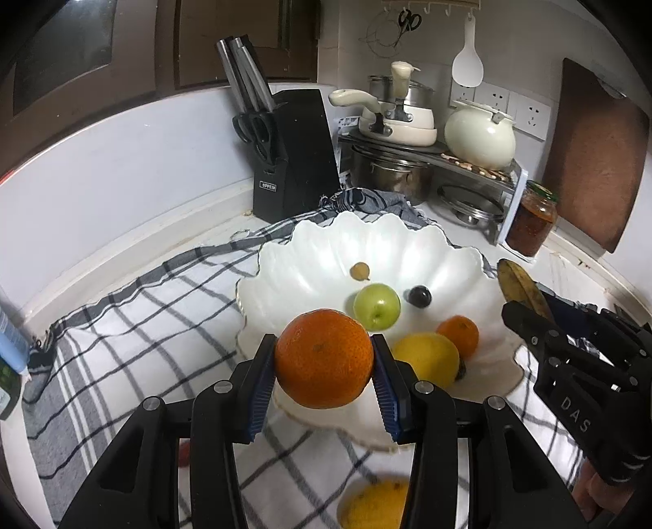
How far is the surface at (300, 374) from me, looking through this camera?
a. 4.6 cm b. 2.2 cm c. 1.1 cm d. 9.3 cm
d.

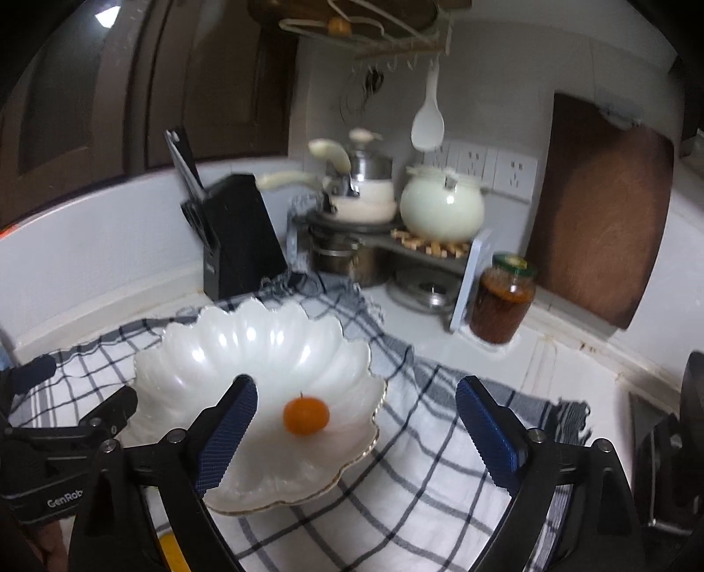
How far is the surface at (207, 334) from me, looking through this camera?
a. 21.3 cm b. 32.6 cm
b.

